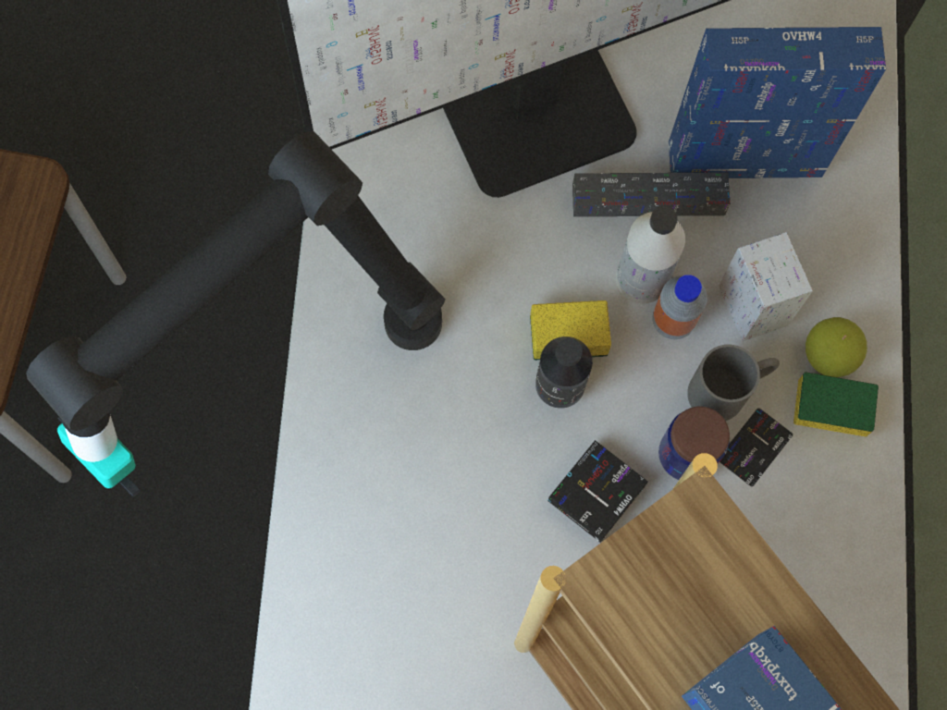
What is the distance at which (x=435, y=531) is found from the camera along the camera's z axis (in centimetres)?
174.3

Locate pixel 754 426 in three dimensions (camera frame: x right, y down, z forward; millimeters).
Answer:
(342, 87, 1786)

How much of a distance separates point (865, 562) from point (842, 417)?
174 millimetres

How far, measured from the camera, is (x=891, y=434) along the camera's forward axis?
178.7cm

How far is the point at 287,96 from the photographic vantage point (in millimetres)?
2830

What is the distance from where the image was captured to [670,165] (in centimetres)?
188.6

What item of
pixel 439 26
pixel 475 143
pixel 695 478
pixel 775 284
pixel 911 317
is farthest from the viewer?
pixel 911 317

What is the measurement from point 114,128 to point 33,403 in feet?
1.827

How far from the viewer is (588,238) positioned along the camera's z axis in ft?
6.091

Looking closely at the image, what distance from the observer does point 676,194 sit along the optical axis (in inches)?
72.21

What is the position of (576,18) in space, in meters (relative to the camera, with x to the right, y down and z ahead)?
(0.118, -0.385, 1.680)

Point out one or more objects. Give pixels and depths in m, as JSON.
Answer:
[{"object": "sponge", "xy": [572, 324], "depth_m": 1.779}]

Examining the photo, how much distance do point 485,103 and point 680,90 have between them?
0.841 ft

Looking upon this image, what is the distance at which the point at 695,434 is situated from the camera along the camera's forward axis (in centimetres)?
167.8

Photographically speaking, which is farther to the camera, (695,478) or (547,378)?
(547,378)

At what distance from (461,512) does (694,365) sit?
0.342m

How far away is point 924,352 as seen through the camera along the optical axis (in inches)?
102.87

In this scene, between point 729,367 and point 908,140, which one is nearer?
point 729,367
